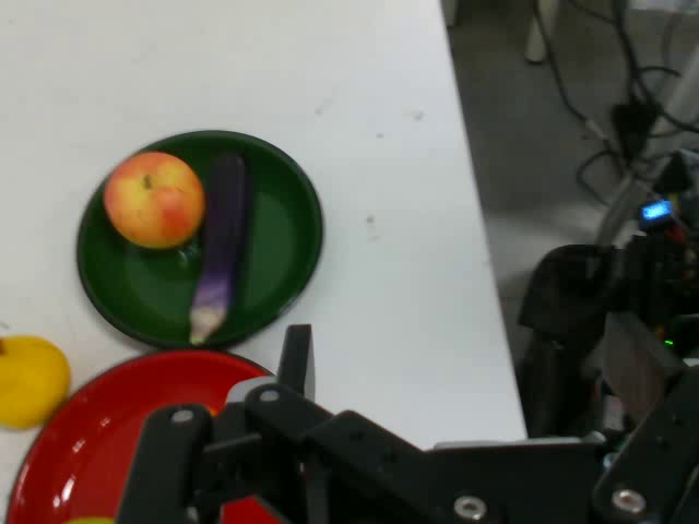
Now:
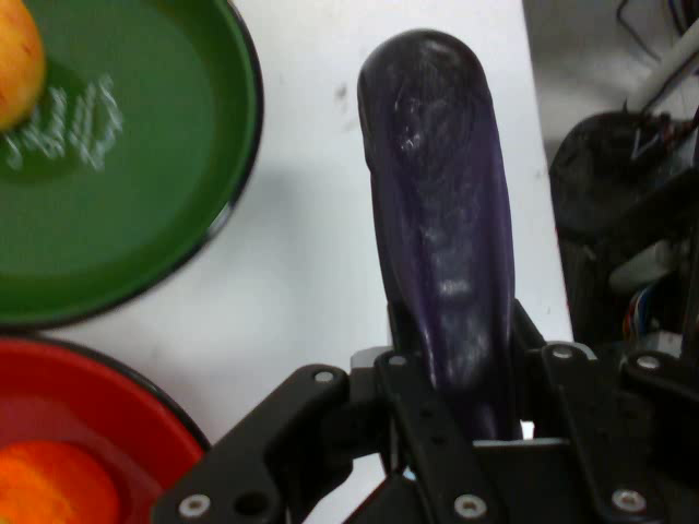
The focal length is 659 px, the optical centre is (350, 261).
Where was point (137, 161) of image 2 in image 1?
[252, 261]
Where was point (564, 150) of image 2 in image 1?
[537, 274]
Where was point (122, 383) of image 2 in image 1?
[254, 368]
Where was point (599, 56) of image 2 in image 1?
[565, 207]
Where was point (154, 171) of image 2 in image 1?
[262, 267]
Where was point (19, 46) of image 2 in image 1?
[197, 199]
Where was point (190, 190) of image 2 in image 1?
[283, 276]
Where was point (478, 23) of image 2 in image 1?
[447, 182]
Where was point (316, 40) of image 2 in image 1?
[353, 194]
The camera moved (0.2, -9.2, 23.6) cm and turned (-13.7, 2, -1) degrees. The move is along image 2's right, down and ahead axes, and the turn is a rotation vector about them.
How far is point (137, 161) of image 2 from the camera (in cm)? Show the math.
Match in image 1: (252, 261)
Lens distortion: small
Corrected for the turn = (252, 261) rotated by (13.7, -2, 1) degrees = (226, 98)
Parallax in x = 226 - 137 = 89 px
Pixels from centre = 226 - 350 = -124 px
Depth = (focal length * move right - pixels from centre * move ahead) / parallax = (659 * 0.2 - (-124) * 23.6) / 89 = (131.8 - (-2926.4)) / 89 = 3058.2 / 89 = 34.4 cm
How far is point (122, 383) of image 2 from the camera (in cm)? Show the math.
Match in image 1: (254, 368)
Lens distortion: small
Corrected for the turn = (254, 368) rotated by (13.7, -2, 1) degrees = (231, 208)
Parallax in y = 208 - 383 = -175 px
Pixels from centre = 208 - 261 = -53 px
Depth = (focal length * move down - pixels from centre * move ahead) / parallax = (659 * (-9.2) - (-53) * 23.6) / (-175) = (-6062.8 - (-1250.8)) / (-175) = -4812 / (-175) = 27.5 cm
